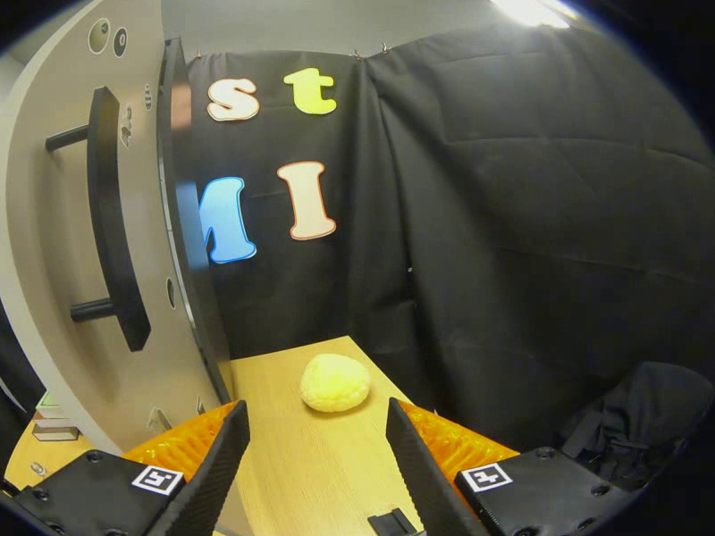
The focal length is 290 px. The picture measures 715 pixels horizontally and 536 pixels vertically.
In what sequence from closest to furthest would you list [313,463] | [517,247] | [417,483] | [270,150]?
[417,483] < [313,463] < [517,247] < [270,150]

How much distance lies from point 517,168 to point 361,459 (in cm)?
88.3

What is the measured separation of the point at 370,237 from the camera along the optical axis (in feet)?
3.289

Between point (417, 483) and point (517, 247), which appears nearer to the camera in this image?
point (417, 483)

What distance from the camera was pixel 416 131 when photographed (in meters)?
0.858

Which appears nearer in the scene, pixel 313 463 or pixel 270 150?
pixel 313 463

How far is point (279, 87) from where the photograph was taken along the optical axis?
82.8 cm

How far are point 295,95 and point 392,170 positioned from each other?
0.484m

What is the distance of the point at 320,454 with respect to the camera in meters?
0.460

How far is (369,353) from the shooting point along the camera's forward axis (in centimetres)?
106.6

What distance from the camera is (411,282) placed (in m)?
0.967

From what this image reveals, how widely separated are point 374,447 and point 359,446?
30 mm

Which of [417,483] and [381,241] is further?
[381,241]

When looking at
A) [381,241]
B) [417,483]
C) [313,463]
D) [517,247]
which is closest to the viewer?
[417,483]

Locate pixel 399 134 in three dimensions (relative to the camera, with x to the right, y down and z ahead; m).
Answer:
(0.162, -0.535, 0.908)

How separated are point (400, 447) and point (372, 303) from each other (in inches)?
36.45

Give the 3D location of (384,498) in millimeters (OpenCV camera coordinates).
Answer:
(71, 451, 346)

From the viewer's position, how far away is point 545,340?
661 millimetres

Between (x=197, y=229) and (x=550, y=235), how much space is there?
33.63 inches

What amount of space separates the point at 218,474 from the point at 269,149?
37.70 inches

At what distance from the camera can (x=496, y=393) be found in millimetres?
758

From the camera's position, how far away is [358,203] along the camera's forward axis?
98.4cm

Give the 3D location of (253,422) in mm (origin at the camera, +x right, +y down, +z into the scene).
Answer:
(-230, 406, 538)
